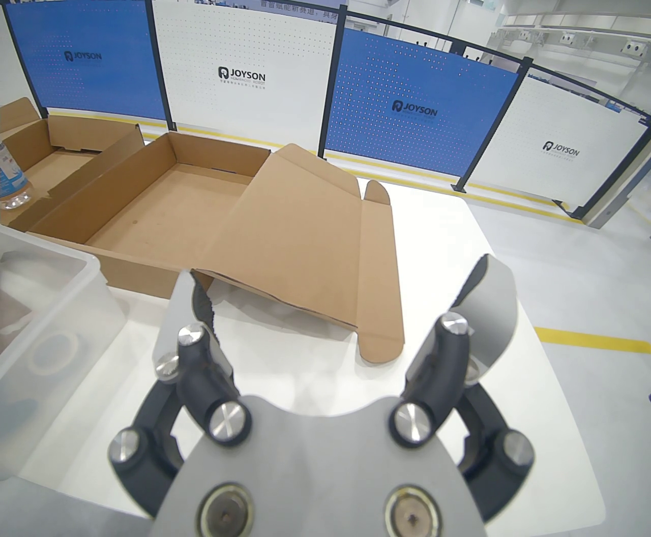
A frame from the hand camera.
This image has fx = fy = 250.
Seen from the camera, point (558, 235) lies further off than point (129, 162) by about seventy-one inches.
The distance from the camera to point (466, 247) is eighteen inches.
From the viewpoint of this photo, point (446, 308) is fourteen inches away.
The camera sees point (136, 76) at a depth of eighty-one inches.
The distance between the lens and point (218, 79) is eighty inches.
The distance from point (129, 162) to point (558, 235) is one hundred twenty-two inches.
